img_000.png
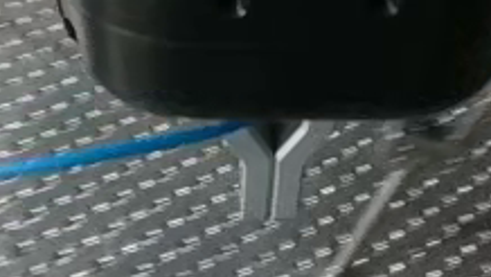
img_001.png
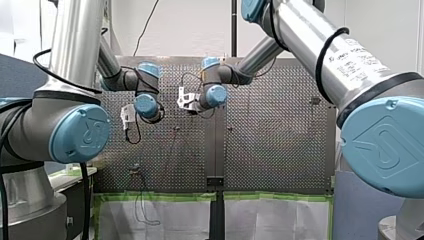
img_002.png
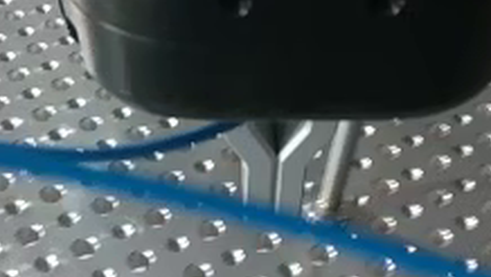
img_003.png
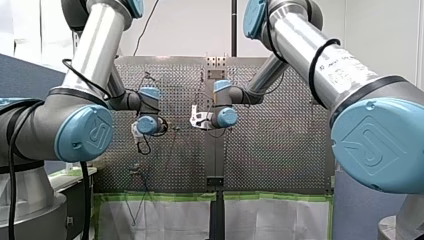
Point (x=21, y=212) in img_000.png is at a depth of 0.343 m.
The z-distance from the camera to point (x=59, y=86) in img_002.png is 0.294 m.
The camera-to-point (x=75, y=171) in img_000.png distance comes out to 0.363 m.
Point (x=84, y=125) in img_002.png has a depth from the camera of 0.277 m.
